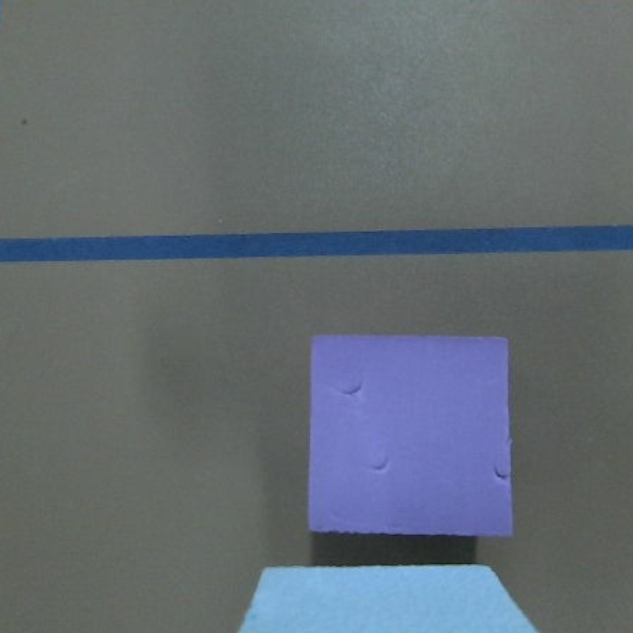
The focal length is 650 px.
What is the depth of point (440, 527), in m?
0.19
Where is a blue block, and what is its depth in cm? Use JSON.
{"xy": [390, 621], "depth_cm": 13.4}
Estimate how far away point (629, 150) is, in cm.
26.4
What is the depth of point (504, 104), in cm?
26.9
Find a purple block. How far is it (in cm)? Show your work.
Pixel: (410, 434)
Opposite edges: (309, 436), (510, 436)
Size in pixels = 510 - 309 = 201 px
Actual size: about 6.1 cm
Distance = focal length * actual size / size in pixels = 650 * 6.1 / 201 = 19.7 cm
